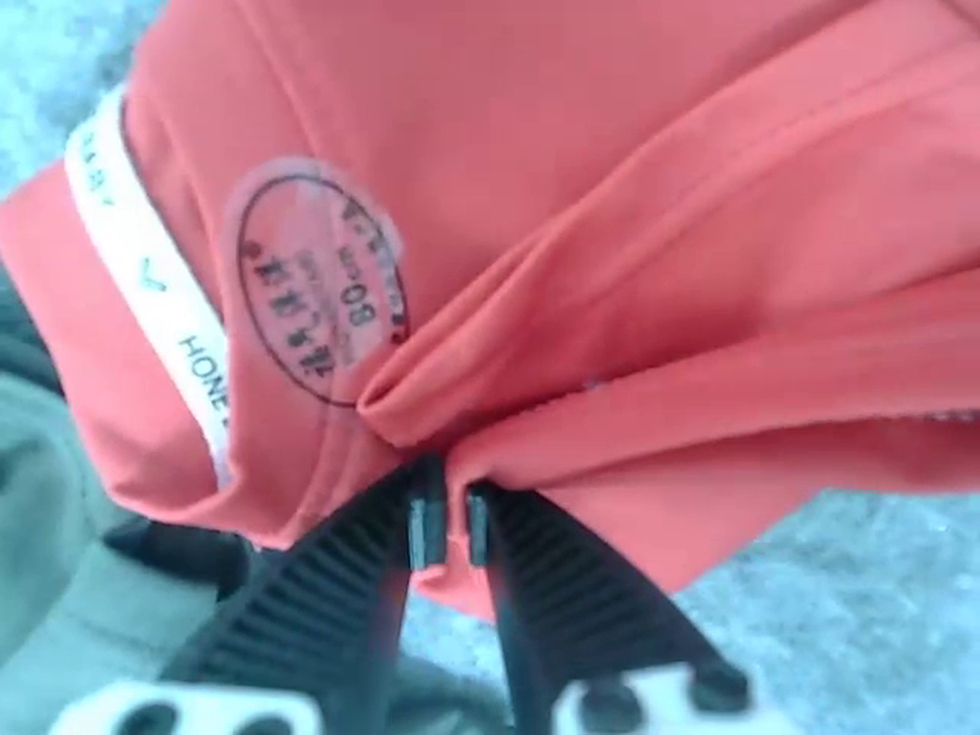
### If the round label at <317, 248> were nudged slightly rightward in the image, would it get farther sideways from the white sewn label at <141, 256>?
yes

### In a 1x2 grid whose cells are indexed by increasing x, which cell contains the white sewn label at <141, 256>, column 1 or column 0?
column 0

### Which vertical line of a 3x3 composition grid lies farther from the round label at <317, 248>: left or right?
right

